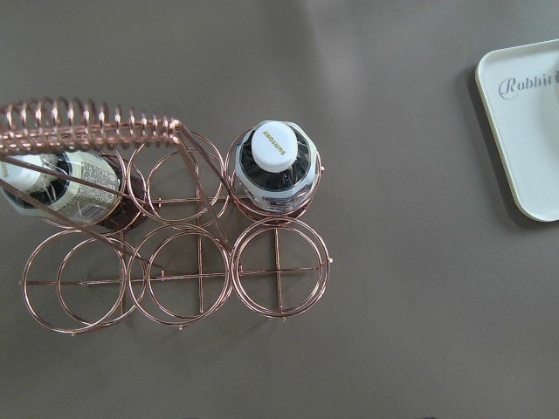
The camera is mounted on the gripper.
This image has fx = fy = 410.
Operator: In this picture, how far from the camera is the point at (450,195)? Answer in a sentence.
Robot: In this image, the depth of the point at (450,195) is roughly 48.3 centimetres.
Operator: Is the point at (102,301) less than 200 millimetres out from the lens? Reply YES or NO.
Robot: NO
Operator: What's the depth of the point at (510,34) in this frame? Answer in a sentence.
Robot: The range from the camera to the point at (510,34) is 52.5 centimetres.
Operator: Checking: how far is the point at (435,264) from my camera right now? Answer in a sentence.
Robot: The camera is separated from the point at (435,264) by 46.7 centimetres.
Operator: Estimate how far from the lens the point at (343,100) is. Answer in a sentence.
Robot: The point at (343,100) is at a depth of 50.2 centimetres.
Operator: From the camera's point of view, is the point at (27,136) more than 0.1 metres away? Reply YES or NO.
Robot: YES
